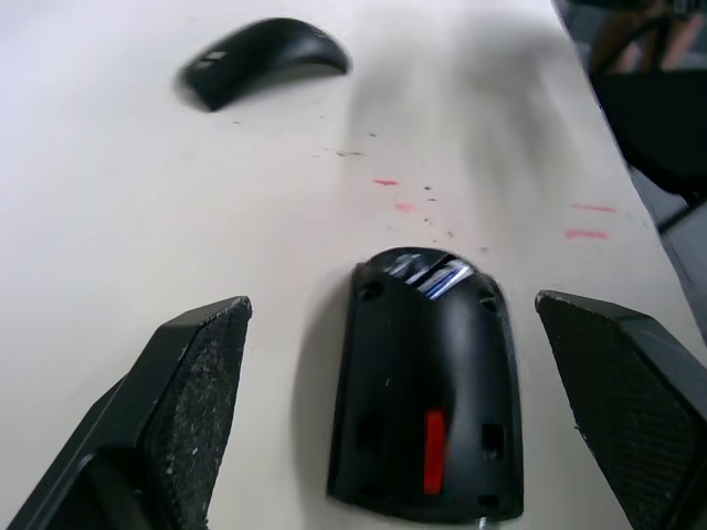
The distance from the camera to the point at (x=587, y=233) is 21 cm.
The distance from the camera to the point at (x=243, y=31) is 28 cm.
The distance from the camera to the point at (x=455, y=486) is 12 cm.
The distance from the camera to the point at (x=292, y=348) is 16 cm.
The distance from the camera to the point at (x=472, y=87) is 30 cm.
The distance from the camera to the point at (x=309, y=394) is 15 cm.
